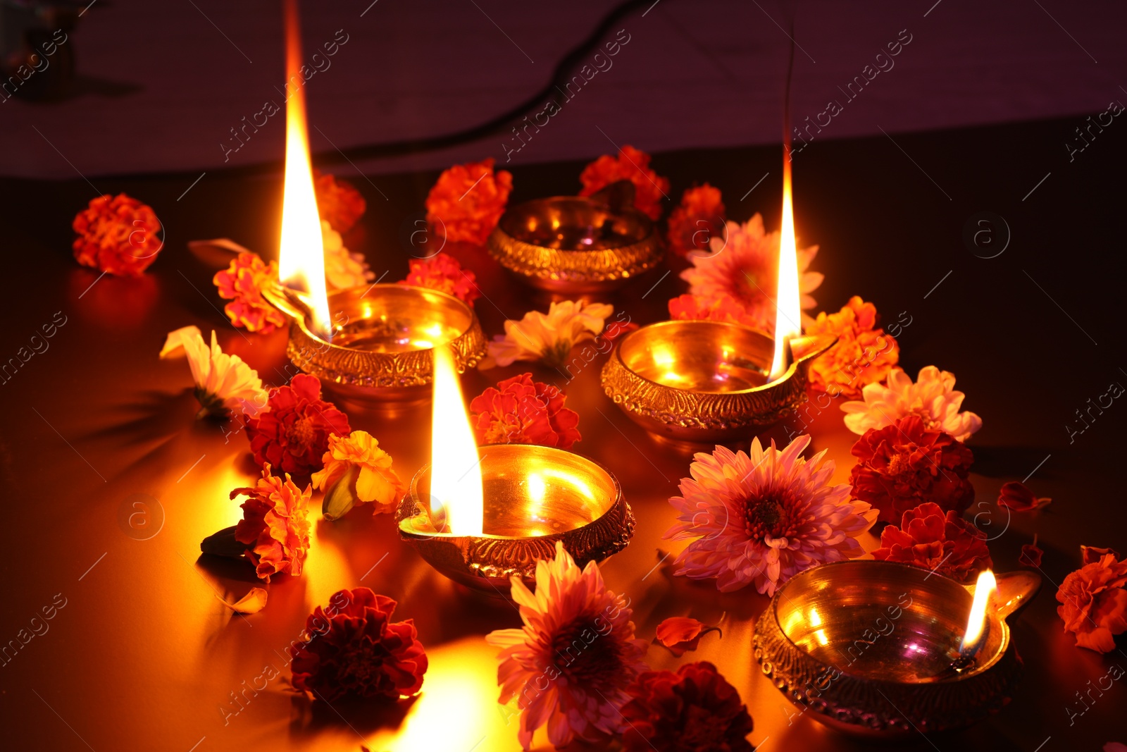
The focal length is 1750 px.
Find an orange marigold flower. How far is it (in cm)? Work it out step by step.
Location: (274, 524)
Edge pixels: (268, 464), (279, 573)
Size in the image = sqrt((279 - 268)**2 + (573 - 464)**2) = 110 px
Actual size ~ 3.4 cm
Distance = focal length * actual size / size in the image = 1750 * 3.4 / 110 = 54.1 cm
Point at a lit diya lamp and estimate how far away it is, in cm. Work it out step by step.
Location: (719, 364)
Edge pixels: (634, 421), (800, 310)
Size in the image = sqrt((800 - 634)**2 + (421 - 310)**2) = 200 px
Actual size ~ 7.4 cm
Distance = focal length * actual size / size in the image = 1750 * 7.4 / 200 = 64.8 cm
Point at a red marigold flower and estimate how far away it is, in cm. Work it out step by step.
Location: (358, 650)
Edge pixels: (290, 648), (425, 650)
Size in the image = sqrt((425 - 290)**2 + (650 - 648)**2) = 135 px
Actual size ~ 3.9 cm
Distance = focal length * actual size / size in the image = 1750 * 3.9 / 135 = 50.6 cm
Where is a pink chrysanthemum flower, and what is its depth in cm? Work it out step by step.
Location: (764, 518)
Edge pixels: (665, 533), (873, 509)
Size in the image = sqrt((873 - 665)**2 + (533 - 509)**2) = 209 px
Actual size ~ 6.7 cm
Distance = focal length * actual size / size in the image = 1750 * 6.7 / 209 = 56.1 cm
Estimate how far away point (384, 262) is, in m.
0.775
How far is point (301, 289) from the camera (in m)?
0.664
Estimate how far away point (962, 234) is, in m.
0.817
